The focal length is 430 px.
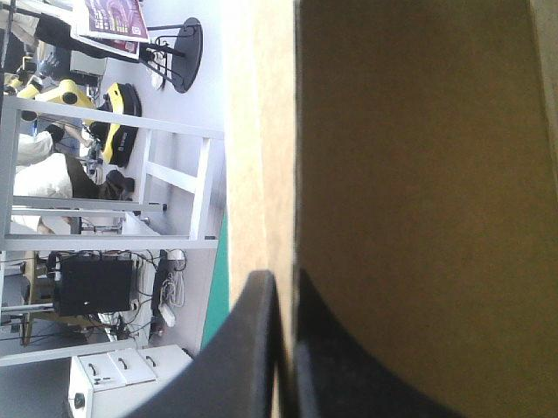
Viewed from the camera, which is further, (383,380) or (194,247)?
(194,247)

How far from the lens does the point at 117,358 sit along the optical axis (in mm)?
2248

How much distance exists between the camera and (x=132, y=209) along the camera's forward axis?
9.961 feet

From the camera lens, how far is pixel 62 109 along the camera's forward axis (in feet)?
5.323

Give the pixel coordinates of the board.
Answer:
[420,173]

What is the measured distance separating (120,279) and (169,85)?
135.9cm

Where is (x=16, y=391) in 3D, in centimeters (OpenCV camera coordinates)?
(-171.2, 118.7, 289.3)

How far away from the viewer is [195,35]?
2661 mm

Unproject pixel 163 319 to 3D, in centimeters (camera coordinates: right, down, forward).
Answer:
(-73.0, 70.2, 279.5)

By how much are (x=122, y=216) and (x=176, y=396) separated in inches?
132.89

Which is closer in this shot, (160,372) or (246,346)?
(246,346)

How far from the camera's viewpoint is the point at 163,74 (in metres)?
3.015

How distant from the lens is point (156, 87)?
3.221m

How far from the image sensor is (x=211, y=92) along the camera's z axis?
2452 mm

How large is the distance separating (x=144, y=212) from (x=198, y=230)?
50.68 inches

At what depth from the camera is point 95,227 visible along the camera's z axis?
329.3 centimetres

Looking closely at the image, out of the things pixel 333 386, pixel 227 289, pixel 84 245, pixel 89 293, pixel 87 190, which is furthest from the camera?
pixel 87 190

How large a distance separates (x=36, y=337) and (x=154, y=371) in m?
1.538
